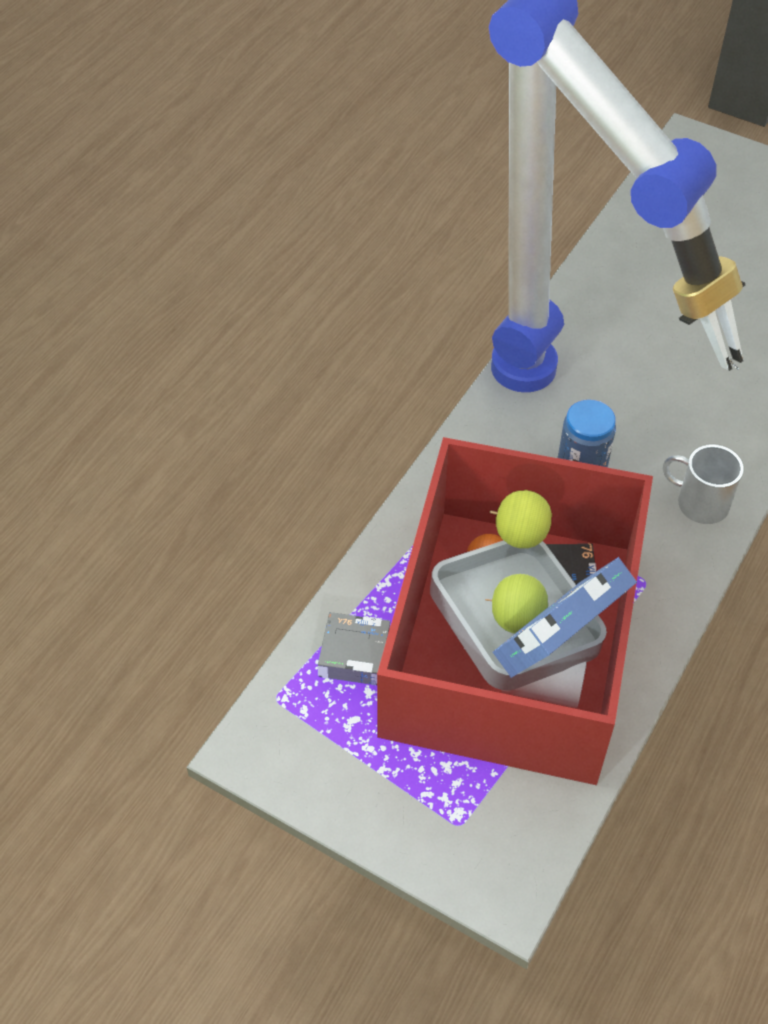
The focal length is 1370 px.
The range from the camera to the box at (x=352, y=648) is 1.90 m.
The depth of the jar at (x=588, y=433) is 2.02 m.
The camera is separated from the mug at (x=702, y=494) by 2.02 m.
The surface at (x=369, y=869) is at a depth of 1.74 m.
The scene depth at the surface at (x=568, y=517) is 2.01 m.
Relative to the camera, the surface at (x=591, y=581) sits at a depth of 1.74 m.
